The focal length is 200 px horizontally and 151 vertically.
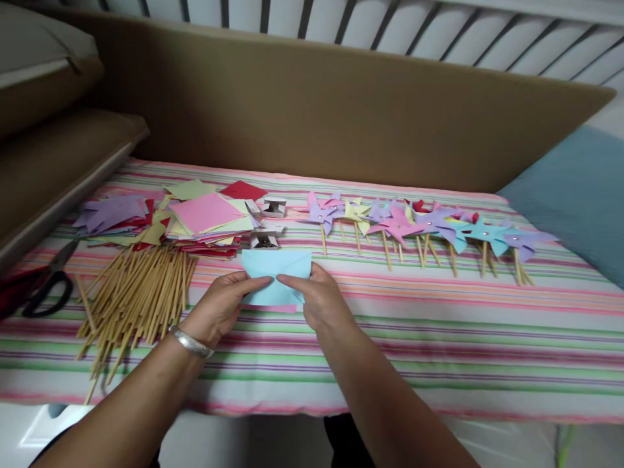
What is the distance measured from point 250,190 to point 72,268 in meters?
0.428

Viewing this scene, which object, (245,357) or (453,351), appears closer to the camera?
(245,357)

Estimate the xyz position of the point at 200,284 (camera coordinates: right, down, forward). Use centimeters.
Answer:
(-18.1, 11.2, 30.5)

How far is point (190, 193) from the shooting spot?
1.464 ft

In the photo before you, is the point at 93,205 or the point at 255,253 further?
the point at 93,205

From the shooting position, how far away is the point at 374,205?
0.515 meters

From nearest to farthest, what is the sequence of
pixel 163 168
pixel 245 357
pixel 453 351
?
1. pixel 245 357
2. pixel 453 351
3. pixel 163 168

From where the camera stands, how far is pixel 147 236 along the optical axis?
0.329 metres

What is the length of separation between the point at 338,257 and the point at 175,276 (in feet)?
1.012

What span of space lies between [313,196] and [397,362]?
0.441 metres

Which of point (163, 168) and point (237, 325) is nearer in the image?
point (237, 325)

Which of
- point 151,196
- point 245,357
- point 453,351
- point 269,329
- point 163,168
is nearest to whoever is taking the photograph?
point 245,357

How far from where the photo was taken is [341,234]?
1.609 ft

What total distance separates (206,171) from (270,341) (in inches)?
23.09

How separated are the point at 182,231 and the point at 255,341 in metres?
0.244

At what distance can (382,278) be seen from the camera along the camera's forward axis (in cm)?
43.1

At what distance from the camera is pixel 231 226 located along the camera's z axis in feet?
1.075

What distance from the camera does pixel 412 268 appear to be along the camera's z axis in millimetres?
475

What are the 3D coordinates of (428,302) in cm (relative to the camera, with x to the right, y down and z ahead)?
(19.6, 15.8, 41.6)

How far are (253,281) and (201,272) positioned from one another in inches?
5.49

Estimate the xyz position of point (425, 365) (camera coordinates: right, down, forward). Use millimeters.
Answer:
(151, 241, 328)

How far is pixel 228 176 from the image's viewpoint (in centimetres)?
56.9

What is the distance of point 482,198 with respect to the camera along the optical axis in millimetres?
824
